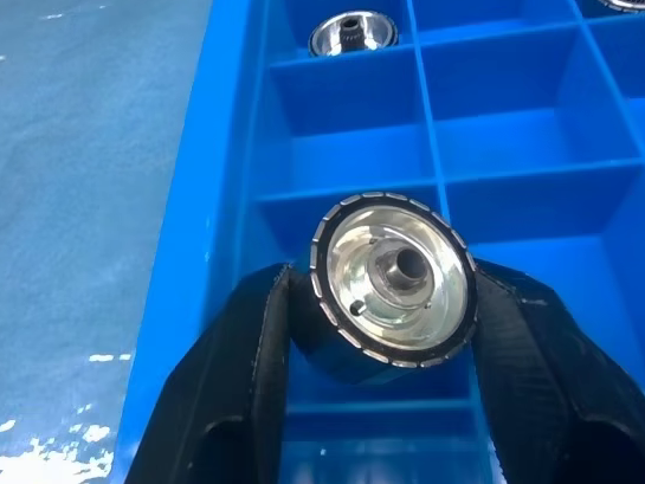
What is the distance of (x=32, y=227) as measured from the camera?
0.676 ft

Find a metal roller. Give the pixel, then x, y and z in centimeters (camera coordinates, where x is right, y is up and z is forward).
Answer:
(392, 282), at (1.4, -0.8, 9.3)

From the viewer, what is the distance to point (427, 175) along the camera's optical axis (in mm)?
152

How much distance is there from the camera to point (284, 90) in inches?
6.85

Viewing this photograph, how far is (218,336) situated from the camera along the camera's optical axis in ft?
0.247

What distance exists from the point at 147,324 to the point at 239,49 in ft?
0.291

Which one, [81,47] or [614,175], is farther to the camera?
[81,47]

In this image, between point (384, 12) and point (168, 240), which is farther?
point (384, 12)

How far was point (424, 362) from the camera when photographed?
0.086 meters

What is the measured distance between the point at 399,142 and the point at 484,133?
0.033 meters

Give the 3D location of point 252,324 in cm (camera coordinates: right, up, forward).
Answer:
(-1.2, -1.4, 7.9)

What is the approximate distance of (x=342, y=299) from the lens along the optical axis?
0.299 feet

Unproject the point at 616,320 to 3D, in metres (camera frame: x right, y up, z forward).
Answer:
(0.086, -0.023, 0.134)

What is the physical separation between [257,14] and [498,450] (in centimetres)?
15.2

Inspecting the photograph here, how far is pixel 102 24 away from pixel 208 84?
0.215m

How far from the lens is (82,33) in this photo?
0.961 feet

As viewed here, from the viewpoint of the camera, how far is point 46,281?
188 mm

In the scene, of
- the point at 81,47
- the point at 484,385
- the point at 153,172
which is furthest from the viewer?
the point at 81,47
